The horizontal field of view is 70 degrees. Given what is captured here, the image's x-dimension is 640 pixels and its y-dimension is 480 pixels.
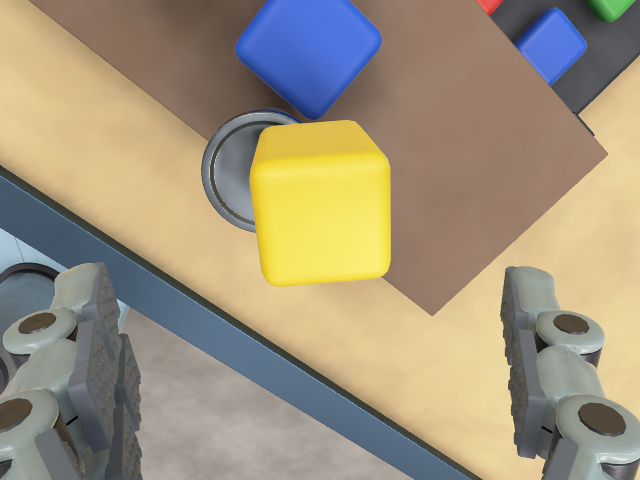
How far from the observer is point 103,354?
4.18 inches

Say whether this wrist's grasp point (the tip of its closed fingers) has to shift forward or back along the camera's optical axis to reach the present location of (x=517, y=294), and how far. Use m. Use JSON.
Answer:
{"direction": "back", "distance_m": 0.018}

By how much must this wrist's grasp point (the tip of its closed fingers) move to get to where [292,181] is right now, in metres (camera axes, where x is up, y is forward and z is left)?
(0.043, 0.028, 0.008)

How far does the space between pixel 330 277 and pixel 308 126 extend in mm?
85

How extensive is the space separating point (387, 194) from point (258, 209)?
0.167 feet

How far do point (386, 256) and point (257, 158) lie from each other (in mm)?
66

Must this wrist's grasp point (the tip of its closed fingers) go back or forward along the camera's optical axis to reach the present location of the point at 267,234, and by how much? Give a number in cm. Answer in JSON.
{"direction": "forward", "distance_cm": 3.7}

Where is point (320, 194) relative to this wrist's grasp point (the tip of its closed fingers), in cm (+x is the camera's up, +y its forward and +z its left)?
(3.9, 3.1, -0.2)

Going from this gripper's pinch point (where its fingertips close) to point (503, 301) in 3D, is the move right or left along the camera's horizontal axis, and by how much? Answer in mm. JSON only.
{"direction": "right", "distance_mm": 59}

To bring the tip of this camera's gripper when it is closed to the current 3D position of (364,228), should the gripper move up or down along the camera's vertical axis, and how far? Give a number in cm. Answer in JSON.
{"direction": "up", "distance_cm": 2.6}

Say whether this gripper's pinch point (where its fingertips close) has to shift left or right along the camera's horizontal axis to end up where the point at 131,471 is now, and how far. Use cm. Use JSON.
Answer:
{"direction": "left", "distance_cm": 4.3}

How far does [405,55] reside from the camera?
329mm

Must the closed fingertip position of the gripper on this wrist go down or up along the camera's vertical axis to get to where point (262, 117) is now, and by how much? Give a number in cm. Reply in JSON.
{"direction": "up", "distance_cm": 8.8}

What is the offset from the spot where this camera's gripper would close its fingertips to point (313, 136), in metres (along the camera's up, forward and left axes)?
(0.068, 0.064, 0.001)

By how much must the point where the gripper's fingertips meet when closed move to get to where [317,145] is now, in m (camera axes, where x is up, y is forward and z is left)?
(0.061, 0.047, -0.001)

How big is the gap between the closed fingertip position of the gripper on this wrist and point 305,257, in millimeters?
44

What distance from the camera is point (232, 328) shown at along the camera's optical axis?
50.9 cm

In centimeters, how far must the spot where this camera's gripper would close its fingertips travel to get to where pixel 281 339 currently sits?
40.7

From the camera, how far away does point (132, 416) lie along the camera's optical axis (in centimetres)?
12.9

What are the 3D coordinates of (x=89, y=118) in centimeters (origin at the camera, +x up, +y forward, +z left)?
(11.3, 42.3, 21.4)
